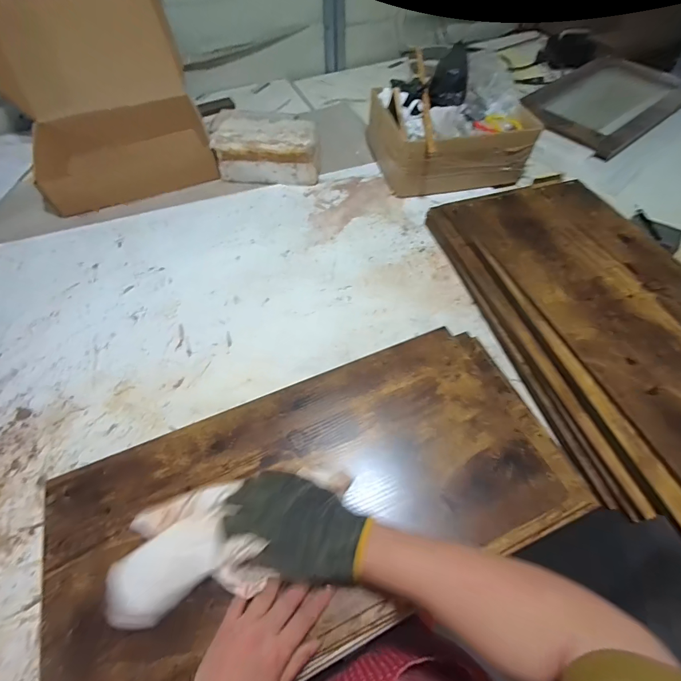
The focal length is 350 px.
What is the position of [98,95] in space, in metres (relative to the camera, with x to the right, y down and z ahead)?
(-0.700, -0.709, 1.004)

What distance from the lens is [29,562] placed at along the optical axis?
42.3cm

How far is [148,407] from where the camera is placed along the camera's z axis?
1.730ft

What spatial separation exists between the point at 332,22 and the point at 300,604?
1462 mm

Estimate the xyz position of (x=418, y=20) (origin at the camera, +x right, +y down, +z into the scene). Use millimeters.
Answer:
(263, -1086, 1175)

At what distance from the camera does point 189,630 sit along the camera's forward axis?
0.353 m

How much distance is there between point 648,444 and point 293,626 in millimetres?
447

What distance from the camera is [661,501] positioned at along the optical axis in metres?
0.385

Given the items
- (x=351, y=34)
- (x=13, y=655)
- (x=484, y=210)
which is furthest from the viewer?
(x=351, y=34)

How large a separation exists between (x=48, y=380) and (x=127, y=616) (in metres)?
0.409

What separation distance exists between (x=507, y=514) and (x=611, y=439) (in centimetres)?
16.4

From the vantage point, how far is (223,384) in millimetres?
547

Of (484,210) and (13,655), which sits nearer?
(13,655)

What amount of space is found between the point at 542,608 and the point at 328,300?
502mm

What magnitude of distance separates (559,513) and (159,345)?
2.071 ft

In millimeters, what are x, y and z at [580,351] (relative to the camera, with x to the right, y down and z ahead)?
(332, 15, 480)

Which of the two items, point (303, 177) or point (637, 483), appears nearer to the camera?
point (637, 483)

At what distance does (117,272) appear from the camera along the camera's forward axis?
68.2cm

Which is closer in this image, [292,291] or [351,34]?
[292,291]

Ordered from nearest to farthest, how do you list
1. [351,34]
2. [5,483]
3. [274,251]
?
[5,483] < [274,251] < [351,34]

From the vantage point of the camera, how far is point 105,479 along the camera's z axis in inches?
17.35

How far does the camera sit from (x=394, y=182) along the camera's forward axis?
81.1 centimetres

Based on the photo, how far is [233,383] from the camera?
21.59 inches
